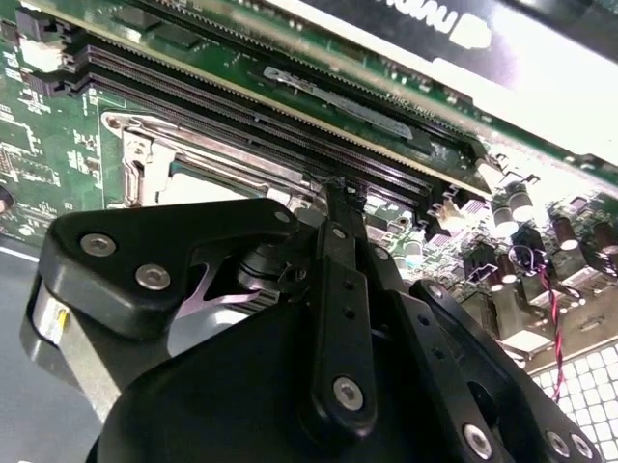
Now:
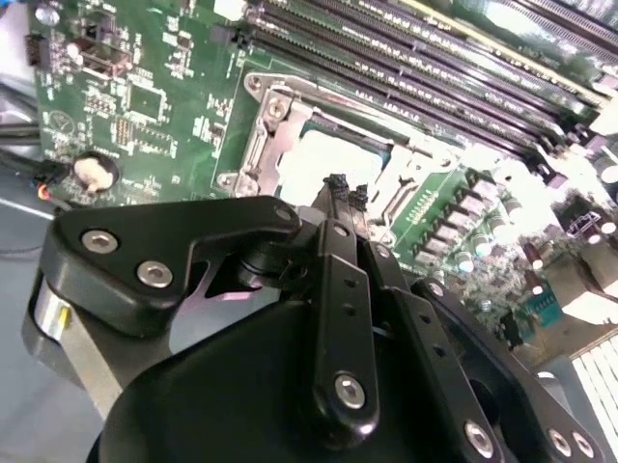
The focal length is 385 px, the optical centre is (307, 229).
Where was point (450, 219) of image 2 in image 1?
hidden
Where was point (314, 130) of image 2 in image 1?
[181, 173]
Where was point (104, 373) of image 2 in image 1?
on the gripper
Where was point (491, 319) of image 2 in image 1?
hidden
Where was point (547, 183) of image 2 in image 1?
[427, 239]
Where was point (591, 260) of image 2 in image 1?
[498, 305]
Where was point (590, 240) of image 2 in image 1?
[492, 289]
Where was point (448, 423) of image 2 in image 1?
on the gripper
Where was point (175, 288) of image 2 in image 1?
on the gripper
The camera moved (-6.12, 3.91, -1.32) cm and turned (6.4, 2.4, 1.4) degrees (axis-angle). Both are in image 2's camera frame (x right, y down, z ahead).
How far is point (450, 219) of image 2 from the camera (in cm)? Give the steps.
Same point in image 1: hidden, so can't triangulate
Depth ≈ 19.4 cm
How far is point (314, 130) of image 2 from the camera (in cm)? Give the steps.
Same point in image 1: (181, 173)
Lens distortion: small
Corrected for the turn = (181, 173) rotated by (-6.4, -2.4, -1.4) degrees = (163, 219)
Parallax in x = 163 − 314 = -151 px
Pixels from centre = 163 − 307 = -144 px
Depth = (focal length × move right − pixels from centre × move ahead) ÷ parallax = (385 × (-6.12) − (-144) × (-1.32)) ÷ (-151) = (-2356.2 − 190.08) ÷ (-151) = -2546.28 ÷ (-151) = 16.9 cm
